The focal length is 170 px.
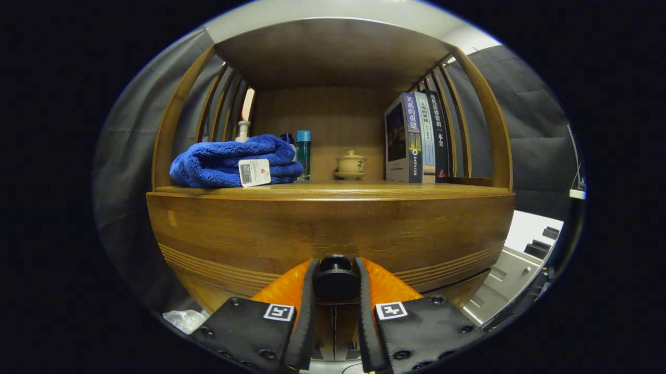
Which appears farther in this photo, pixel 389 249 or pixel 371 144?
pixel 371 144

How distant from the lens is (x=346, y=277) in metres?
0.104

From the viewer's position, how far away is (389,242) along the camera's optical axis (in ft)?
0.471

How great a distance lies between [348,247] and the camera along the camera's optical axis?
5.58 inches

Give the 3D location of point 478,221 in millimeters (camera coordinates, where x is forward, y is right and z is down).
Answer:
(149, 176, 47)

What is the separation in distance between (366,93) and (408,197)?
23.85 inches

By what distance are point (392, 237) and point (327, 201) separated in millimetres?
71

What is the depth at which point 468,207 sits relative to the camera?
0.146 m

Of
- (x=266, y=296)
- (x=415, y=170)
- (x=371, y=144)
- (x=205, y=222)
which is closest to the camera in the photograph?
(x=266, y=296)

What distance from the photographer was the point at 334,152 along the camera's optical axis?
58.3cm

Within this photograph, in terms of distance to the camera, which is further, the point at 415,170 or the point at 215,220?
the point at 415,170

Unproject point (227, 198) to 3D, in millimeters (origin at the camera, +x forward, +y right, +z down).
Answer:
(133, -104, 10)

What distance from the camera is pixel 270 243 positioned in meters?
0.138

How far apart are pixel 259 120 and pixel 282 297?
665 millimetres

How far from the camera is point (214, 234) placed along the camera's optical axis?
13.4 centimetres

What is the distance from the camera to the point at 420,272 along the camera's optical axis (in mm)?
148

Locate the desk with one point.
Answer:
(333, 191)

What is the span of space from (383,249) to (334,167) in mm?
473
